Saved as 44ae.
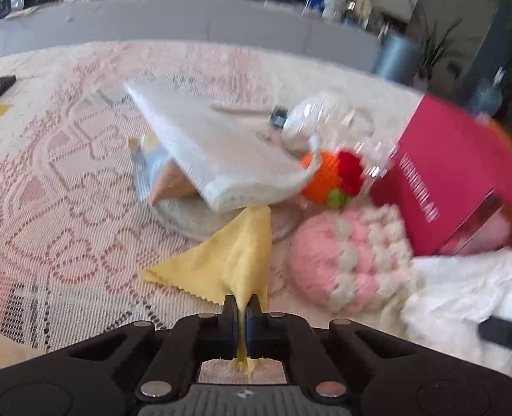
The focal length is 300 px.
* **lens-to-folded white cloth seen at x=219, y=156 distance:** 17.1cm.
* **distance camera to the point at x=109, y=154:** 24.1cm.
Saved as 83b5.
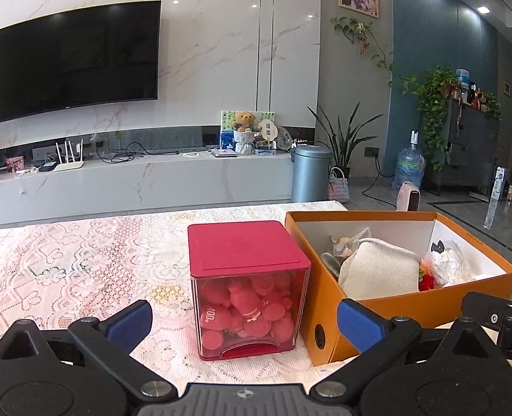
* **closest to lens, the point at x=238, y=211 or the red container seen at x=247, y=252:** The red container seen at x=247, y=252.
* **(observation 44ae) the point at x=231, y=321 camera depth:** 10.3cm.
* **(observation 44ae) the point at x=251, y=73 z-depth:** 40.1cm.
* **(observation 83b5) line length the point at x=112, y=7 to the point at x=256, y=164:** 142.2cm.
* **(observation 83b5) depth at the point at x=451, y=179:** 244.5cm.
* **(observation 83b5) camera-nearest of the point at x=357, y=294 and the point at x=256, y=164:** The point at x=357, y=294.
